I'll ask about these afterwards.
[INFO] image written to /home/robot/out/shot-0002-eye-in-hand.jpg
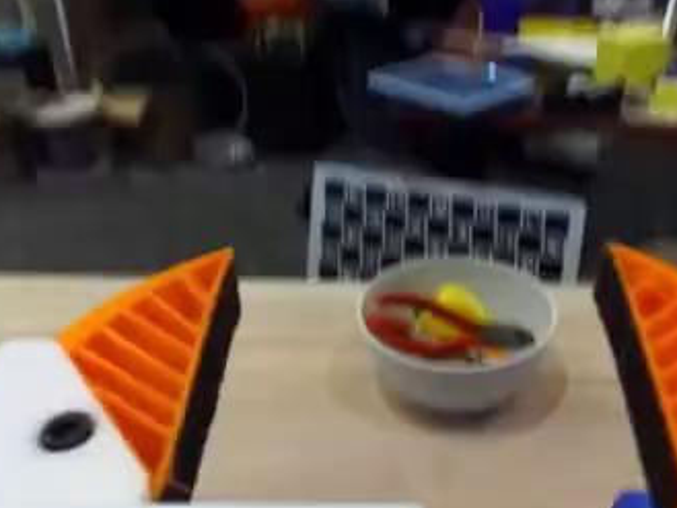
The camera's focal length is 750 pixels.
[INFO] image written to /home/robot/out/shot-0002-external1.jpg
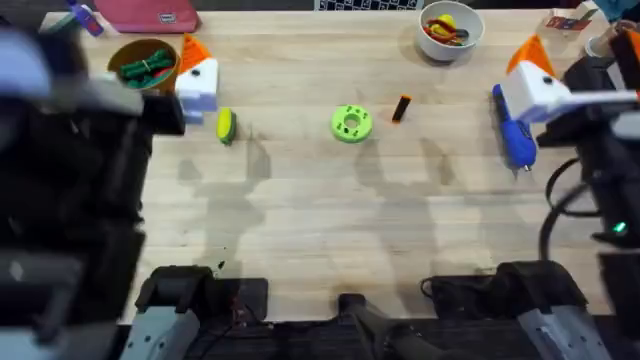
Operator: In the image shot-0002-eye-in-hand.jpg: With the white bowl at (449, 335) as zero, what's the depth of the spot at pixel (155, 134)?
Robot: 2.73 m
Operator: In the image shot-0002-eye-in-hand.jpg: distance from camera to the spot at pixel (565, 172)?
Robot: 3.04 m
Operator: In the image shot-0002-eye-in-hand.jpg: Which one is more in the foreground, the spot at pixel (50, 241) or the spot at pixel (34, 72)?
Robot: The spot at pixel (50, 241)
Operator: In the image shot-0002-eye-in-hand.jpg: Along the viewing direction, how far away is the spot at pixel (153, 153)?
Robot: 3.34 m
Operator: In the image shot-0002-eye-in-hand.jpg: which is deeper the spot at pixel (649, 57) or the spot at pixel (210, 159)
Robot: The spot at pixel (210, 159)
